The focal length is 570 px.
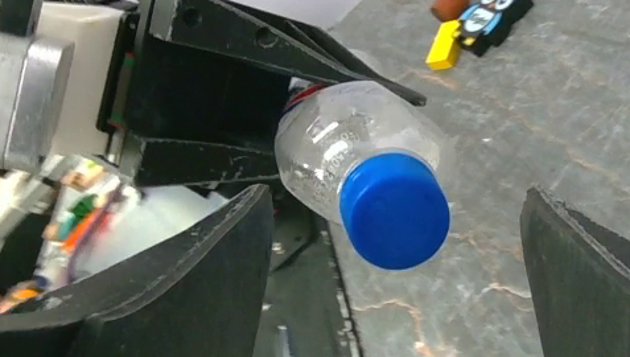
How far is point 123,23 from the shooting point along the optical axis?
0.233 meters

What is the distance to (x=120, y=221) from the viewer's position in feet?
2.993

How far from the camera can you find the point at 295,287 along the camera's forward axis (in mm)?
512

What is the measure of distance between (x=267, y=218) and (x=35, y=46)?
9.8 cm

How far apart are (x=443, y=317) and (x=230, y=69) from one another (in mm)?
220

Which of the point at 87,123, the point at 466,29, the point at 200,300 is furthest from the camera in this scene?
the point at 466,29

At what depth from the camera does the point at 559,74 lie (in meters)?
0.408

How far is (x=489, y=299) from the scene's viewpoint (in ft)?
1.179

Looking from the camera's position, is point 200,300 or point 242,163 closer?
point 200,300

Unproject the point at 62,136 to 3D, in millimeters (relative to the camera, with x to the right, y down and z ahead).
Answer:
(-95, -17, 235)

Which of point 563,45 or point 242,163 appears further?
point 563,45

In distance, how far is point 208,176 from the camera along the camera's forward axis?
0.253 m

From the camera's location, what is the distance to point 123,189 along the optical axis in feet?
3.136

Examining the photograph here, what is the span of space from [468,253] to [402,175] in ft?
0.838

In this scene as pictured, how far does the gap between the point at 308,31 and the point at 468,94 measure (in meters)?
0.222

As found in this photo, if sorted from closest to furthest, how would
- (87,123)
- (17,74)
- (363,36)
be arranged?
(17,74) < (87,123) < (363,36)

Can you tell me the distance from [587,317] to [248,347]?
0.072 meters

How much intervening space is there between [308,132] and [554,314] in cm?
11.9

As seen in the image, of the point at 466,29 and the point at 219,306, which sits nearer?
the point at 219,306

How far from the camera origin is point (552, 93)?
0.404 meters

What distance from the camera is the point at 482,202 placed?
0.403m

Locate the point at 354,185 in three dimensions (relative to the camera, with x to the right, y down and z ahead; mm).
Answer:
(12, 2, 161)

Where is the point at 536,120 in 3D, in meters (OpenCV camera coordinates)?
(0.164, -0.042, 0.402)
